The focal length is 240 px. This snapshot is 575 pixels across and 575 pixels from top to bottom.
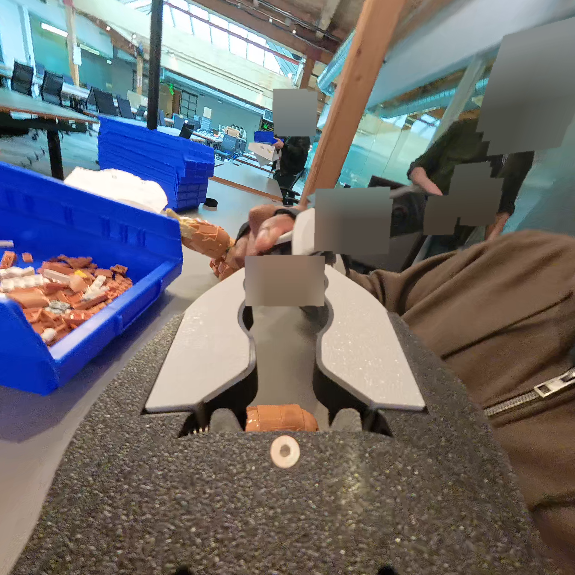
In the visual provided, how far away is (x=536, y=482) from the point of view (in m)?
0.18

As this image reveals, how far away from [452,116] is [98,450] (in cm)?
349.8

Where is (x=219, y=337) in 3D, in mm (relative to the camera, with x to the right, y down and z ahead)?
(-23, 17, 82)

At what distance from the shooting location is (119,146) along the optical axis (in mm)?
776

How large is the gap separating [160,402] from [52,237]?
39.9 cm

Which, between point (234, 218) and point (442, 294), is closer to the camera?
point (442, 294)

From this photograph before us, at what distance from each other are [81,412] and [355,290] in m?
0.23

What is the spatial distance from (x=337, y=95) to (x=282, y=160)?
1.20m

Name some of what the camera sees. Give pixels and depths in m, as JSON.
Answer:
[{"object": "wooden post", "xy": [348, 102], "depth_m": 1.433}]

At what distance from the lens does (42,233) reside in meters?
0.32

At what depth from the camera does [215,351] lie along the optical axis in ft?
0.25

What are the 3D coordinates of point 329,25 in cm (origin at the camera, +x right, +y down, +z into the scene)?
(78.7, -490.8, 451.0)

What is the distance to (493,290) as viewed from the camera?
0.30m

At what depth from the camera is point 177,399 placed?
63 mm

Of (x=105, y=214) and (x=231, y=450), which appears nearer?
(x=231, y=450)

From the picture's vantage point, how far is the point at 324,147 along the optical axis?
5.069 ft

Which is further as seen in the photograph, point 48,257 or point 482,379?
point 48,257

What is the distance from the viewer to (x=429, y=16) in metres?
3.29
